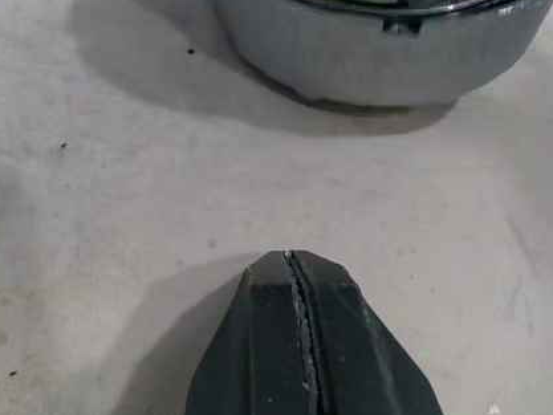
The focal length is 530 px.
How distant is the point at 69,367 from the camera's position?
0.09 m

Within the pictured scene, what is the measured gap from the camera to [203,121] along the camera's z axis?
0.12 metres

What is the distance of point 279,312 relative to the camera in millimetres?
78

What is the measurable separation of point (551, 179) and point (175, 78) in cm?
8.7

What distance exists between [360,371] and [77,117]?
0.10 m

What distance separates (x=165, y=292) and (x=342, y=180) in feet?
0.14

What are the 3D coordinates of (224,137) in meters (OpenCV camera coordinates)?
(-0.011, -0.015, 0.114)

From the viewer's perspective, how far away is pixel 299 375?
0.07 m

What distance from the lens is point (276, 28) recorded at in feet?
0.37

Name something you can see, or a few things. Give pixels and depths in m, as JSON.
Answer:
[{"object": "motor housing", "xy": [385, 51], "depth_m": 0.108}]

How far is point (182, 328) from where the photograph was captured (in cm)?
9.8

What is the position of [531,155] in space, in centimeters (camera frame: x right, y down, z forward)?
(5.8, -1.2, 12.4)

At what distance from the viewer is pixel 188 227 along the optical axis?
11.6 centimetres

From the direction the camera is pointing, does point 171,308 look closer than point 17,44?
Yes

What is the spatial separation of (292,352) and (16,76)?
0.11 m

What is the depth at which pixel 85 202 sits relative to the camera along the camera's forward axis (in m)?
0.11
